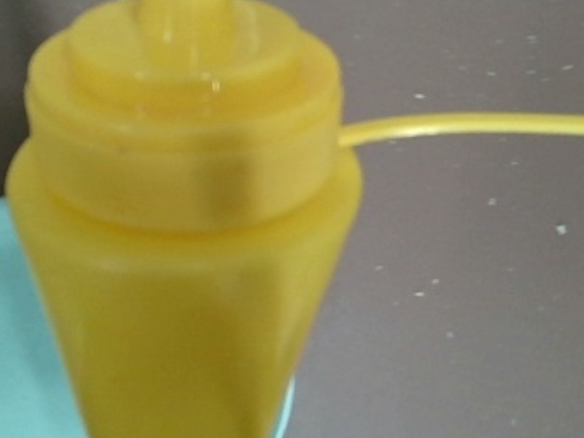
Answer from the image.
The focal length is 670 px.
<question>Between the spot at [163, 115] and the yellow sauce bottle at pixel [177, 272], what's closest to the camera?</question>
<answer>the yellow sauce bottle at pixel [177, 272]</answer>
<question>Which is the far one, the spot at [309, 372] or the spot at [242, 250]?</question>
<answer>the spot at [309, 372]</answer>
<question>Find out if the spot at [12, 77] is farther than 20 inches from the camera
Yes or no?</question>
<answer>no</answer>
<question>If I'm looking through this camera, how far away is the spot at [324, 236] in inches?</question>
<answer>around 10 inches</answer>
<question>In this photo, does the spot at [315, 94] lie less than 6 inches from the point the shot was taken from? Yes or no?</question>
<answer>no</answer>
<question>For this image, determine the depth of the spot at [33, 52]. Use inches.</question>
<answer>around 9 inches</answer>
